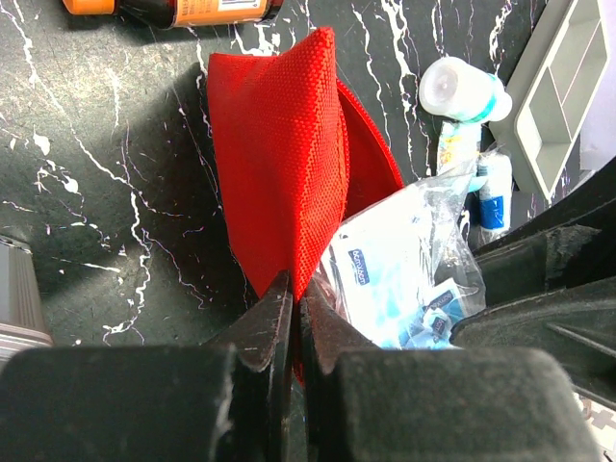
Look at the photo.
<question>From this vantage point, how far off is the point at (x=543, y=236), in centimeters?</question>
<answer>About 16 cm.</answer>
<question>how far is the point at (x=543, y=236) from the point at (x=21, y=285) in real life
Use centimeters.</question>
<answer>About 20 cm.</answer>
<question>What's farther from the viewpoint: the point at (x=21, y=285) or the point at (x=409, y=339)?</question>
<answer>The point at (x=409, y=339).</answer>
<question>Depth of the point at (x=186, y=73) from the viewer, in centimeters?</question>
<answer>About 21 cm.</answer>
